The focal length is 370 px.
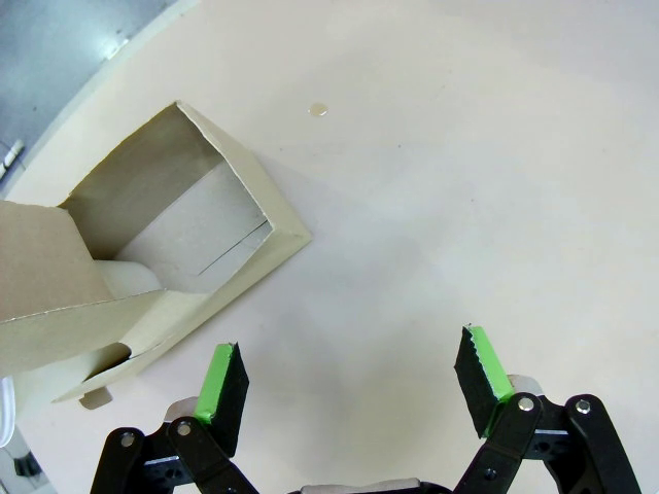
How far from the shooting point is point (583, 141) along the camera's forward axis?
0.221 meters

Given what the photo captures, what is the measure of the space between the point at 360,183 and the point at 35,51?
221.0 cm

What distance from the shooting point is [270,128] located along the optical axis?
0.836ft

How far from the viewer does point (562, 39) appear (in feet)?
0.739

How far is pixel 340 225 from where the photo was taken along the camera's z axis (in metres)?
0.245

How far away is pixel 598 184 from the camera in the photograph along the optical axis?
0.717 ft

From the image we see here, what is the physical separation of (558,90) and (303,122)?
195 mm

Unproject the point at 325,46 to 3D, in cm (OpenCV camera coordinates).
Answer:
(-0.3, -15.5, 25.2)

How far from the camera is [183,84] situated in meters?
0.267

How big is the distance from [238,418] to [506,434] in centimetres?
8.6

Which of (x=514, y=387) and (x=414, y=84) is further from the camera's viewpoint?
(x=414, y=84)

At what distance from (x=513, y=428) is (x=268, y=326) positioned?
0.635 ft

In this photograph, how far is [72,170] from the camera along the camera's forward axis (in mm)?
281

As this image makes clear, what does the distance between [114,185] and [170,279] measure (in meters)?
0.090

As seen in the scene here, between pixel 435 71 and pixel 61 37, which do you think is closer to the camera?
pixel 435 71

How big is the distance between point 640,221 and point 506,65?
158mm

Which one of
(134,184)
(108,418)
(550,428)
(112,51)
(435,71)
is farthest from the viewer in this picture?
(112,51)

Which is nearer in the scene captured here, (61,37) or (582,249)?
(582,249)

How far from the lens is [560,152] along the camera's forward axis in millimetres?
224

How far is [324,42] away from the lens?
0.252m

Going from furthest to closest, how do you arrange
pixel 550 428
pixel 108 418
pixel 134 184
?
1. pixel 108 418
2. pixel 134 184
3. pixel 550 428

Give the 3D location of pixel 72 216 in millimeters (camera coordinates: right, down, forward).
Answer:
(-146, -20, 177)

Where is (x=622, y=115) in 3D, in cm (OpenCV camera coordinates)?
(23.3, -10.9, 21.6)
